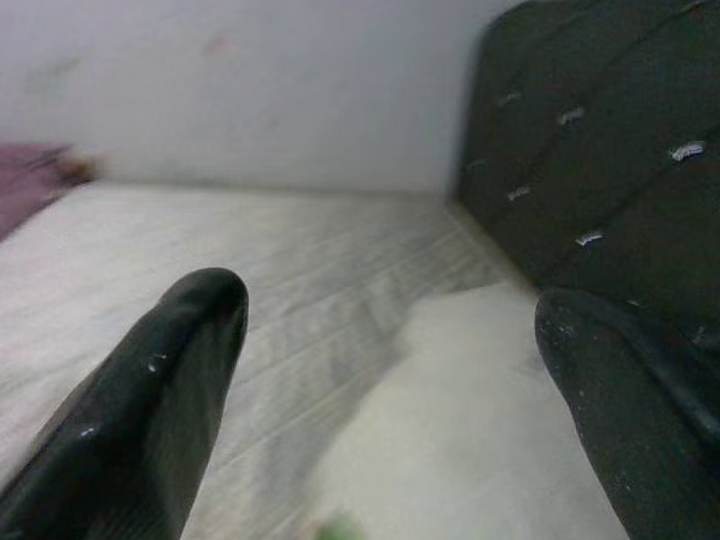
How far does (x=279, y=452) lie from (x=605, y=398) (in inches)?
21.55

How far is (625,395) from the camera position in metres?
0.072

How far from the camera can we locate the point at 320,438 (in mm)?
593

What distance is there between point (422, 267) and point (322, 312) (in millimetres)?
293

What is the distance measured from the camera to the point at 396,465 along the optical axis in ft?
1.256

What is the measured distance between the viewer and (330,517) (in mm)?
363

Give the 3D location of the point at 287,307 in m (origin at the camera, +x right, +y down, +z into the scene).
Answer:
(-0.132, 0.068, 0.853)

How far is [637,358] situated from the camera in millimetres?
70

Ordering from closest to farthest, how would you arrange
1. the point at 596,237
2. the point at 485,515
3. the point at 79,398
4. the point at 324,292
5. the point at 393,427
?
the point at 79,398, the point at 485,515, the point at 393,427, the point at 596,237, the point at 324,292

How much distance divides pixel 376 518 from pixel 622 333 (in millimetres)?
325

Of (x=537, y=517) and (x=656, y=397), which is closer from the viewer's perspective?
(x=656, y=397)

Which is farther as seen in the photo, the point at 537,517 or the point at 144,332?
the point at 537,517

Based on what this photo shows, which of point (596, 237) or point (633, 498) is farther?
point (596, 237)

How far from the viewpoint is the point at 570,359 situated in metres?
0.089

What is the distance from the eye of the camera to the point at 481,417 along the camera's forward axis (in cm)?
41.5

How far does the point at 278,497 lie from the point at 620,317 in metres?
0.517

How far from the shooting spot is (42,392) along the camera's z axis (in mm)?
619

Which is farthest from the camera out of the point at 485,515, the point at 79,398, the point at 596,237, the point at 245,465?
the point at 596,237

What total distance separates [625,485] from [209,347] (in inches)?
2.81

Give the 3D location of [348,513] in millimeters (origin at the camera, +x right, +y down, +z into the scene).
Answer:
(-9, 188, 359)

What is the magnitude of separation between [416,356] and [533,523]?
222mm

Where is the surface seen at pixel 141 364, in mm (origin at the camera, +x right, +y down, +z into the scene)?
(-31, 13, 66)

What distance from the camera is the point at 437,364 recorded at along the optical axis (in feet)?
1.632
